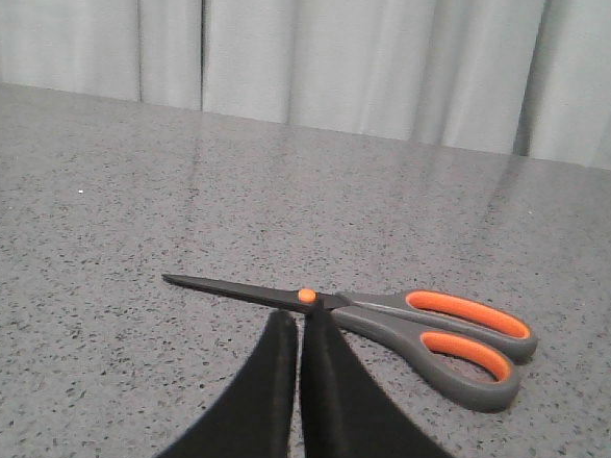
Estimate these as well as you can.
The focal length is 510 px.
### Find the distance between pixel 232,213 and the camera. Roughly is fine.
roughly 0.38 m

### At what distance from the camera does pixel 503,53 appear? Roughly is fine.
roughly 0.59 m

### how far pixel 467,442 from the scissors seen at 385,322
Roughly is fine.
roughly 0.07 m

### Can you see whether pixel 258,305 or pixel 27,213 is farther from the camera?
pixel 27,213

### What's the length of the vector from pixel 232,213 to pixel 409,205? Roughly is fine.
roughly 0.16 m

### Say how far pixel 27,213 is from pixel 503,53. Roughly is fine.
roughly 0.52 m

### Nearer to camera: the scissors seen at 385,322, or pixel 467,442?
pixel 467,442

